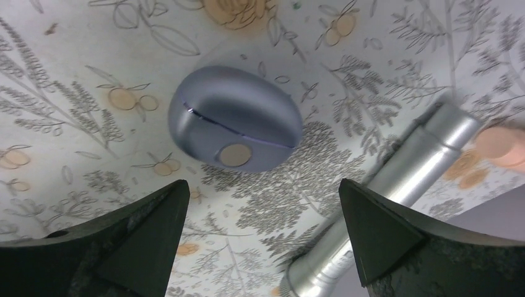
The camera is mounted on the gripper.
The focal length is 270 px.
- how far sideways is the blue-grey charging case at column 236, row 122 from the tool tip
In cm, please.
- Left 1.1 cm.
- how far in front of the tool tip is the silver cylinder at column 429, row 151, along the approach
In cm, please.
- About 2.8 cm.
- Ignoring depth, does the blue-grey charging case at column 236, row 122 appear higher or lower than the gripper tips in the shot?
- Higher.
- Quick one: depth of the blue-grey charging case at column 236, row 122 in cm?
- About 11.3 cm.
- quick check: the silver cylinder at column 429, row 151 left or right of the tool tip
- Right.
